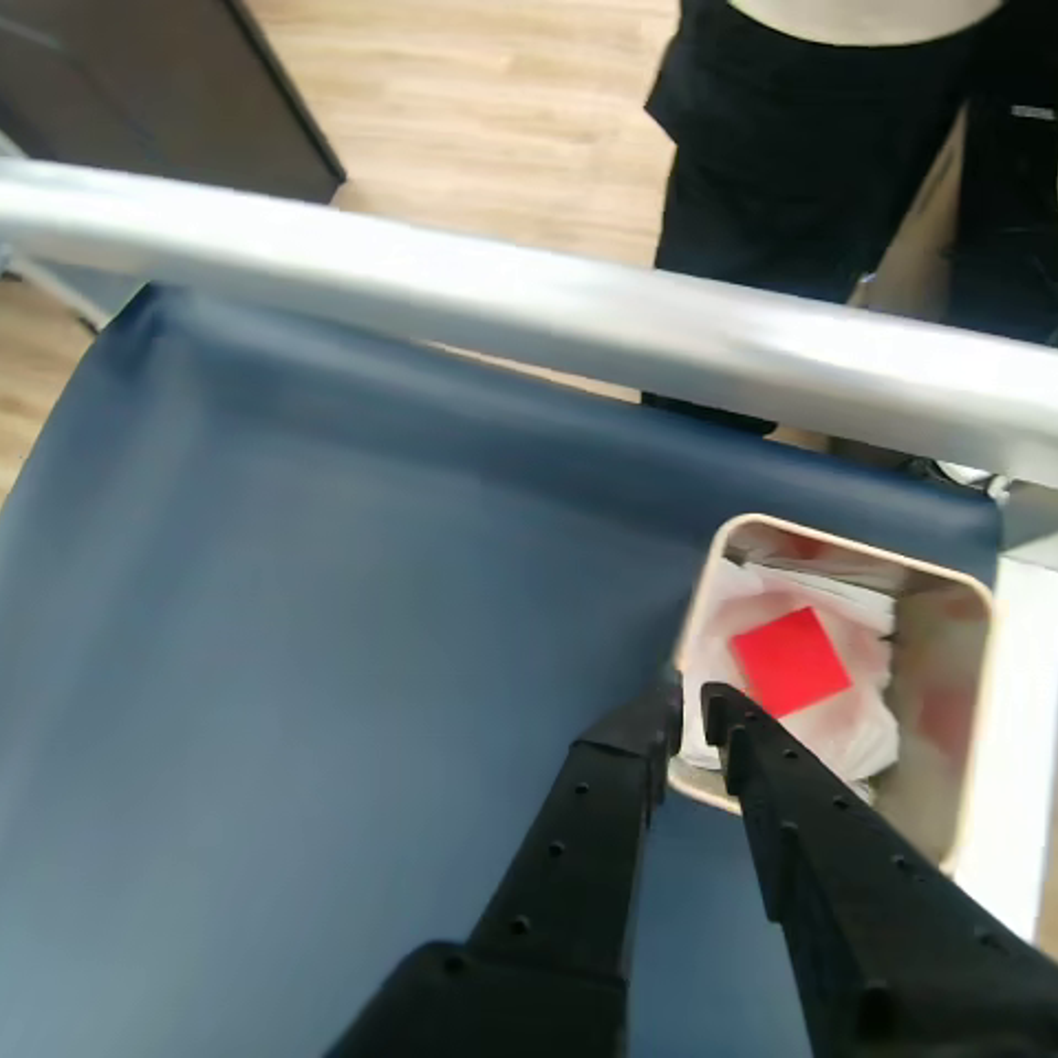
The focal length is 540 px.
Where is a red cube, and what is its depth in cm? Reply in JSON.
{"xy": [790, 657], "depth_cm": 18.8}
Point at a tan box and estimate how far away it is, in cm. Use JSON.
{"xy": [973, 728], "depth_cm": 13.5}
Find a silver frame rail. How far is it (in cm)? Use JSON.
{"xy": [580, 307], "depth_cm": 16.1}
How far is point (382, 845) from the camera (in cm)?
21.2
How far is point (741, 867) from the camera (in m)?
0.200
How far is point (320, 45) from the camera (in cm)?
152.5
